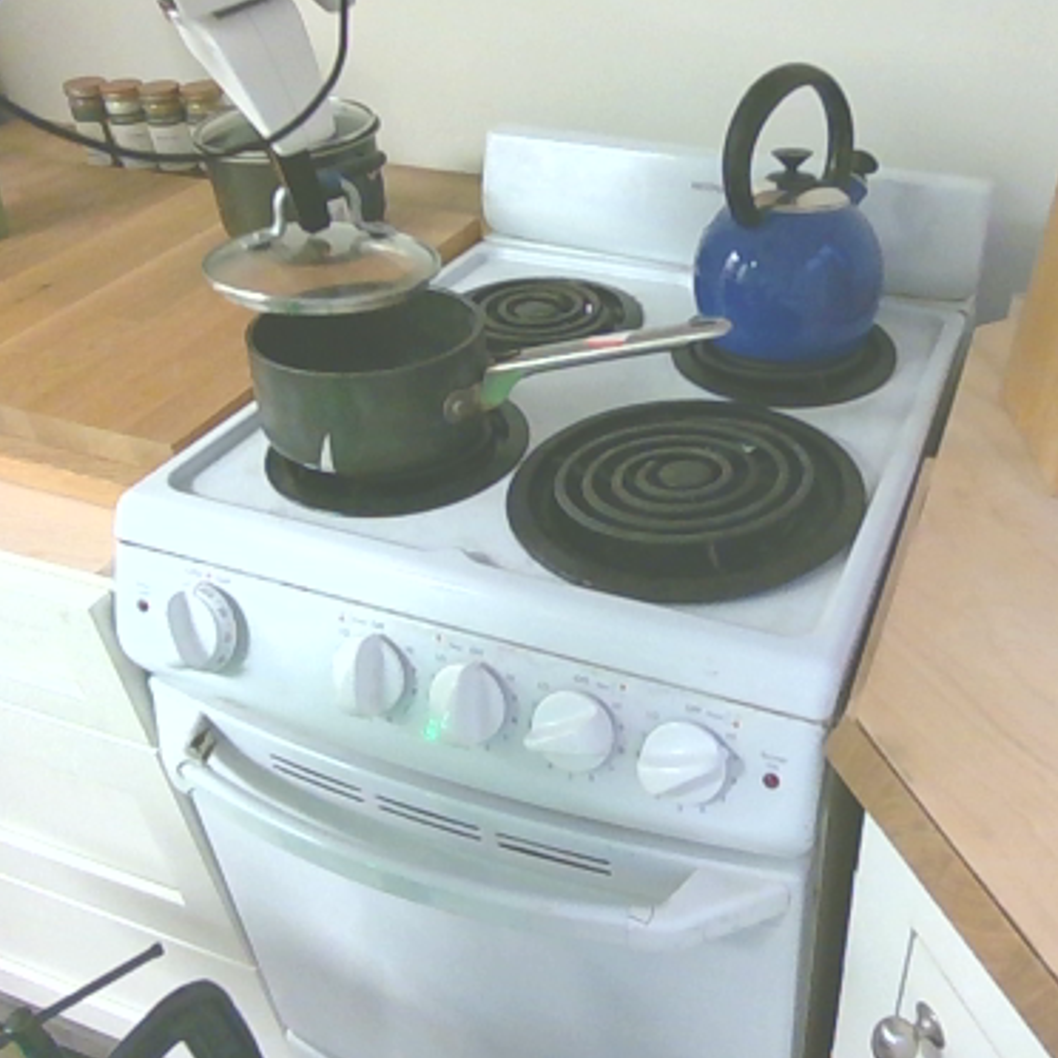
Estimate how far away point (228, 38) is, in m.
0.563
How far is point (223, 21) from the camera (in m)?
0.563
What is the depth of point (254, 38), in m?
0.567
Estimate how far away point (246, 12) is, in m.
0.566
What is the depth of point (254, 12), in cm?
56.7
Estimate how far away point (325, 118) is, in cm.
60.4
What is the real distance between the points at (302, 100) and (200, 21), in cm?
6.0
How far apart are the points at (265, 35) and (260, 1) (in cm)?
1.8
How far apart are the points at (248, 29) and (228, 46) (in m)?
0.014
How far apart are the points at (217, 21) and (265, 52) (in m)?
0.026
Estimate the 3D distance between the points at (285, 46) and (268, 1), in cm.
2.3
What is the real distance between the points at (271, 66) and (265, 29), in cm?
1.8
